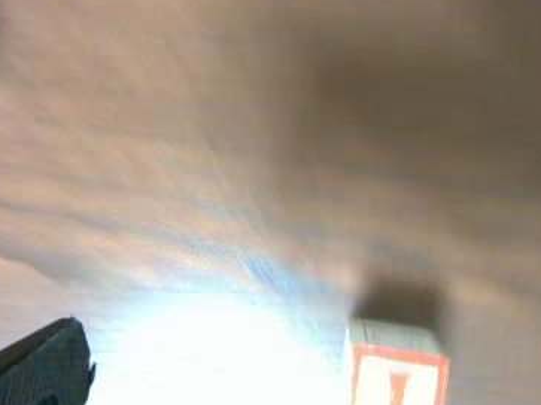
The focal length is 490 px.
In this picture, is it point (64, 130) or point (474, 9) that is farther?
point (64, 130)

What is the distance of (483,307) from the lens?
0.173m

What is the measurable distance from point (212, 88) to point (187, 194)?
42 mm

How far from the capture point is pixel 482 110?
0.570 feet

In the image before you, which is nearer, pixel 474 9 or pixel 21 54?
pixel 474 9

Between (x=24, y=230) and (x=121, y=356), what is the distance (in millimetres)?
62

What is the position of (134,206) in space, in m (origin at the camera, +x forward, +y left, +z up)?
(0.192, 0.051, -0.001)

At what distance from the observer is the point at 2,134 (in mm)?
200

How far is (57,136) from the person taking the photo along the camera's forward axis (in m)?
0.197

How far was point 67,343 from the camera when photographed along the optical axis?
3.70 inches

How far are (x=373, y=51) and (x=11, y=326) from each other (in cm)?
17.6

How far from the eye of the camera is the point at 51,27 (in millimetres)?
198

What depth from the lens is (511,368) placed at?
6.79 inches

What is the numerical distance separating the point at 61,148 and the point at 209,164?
59 mm

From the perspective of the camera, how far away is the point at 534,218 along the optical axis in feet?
0.560

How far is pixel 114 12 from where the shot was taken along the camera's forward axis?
0.194m

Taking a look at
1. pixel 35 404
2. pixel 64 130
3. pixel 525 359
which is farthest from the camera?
pixel 64 130

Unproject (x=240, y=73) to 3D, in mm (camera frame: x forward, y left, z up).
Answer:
(187, 11, 50)

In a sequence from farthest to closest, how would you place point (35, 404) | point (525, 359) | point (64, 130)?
1. point (64, 130)
2. point (525, 359)
3. point (35, 404)

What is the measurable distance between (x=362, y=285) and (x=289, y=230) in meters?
0.034

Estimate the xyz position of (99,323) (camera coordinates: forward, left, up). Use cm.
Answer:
(19.5, 6.5, -4.6)

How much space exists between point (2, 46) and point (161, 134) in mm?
76
